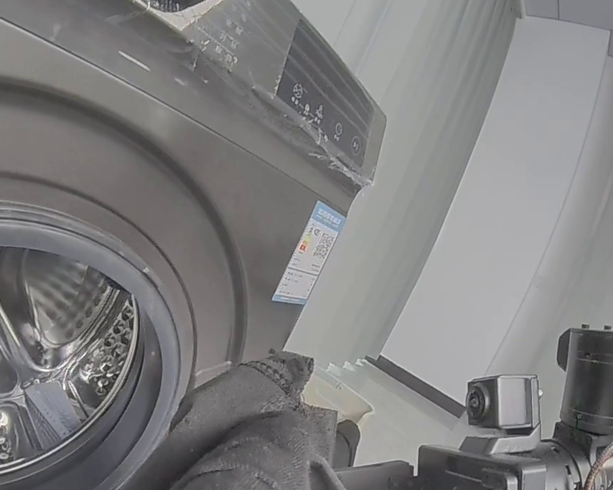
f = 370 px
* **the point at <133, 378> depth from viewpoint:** 35 centimeters
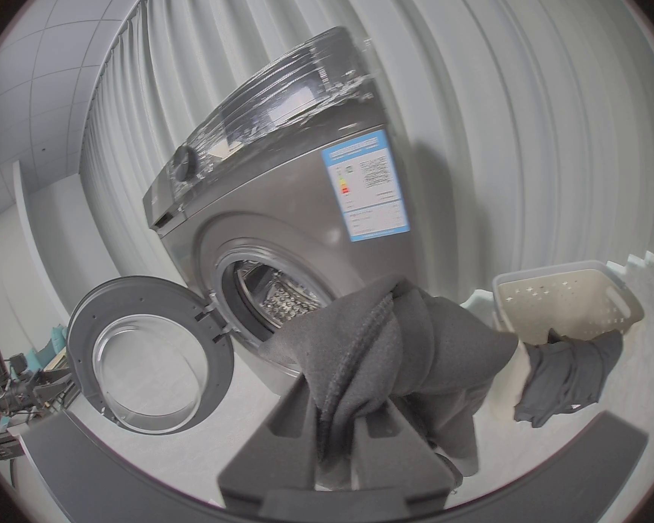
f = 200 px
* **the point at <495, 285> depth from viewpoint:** 39 centimeters
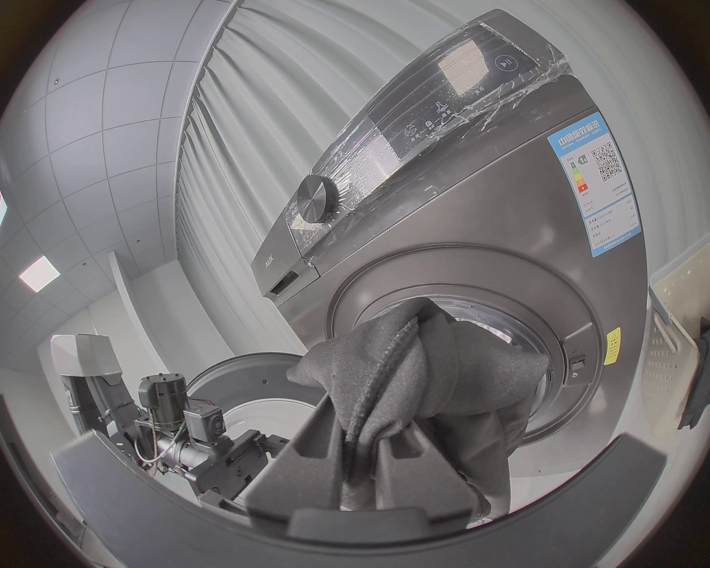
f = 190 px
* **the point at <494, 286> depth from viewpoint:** 17 centimeters
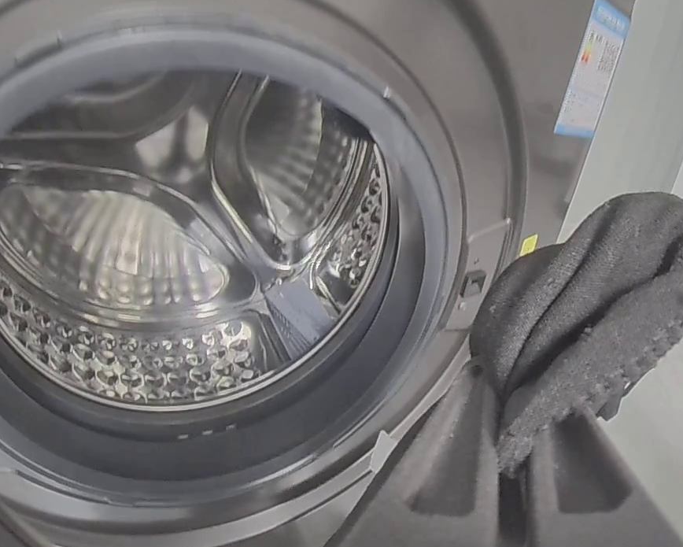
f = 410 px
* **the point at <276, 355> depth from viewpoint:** 58 centimeters
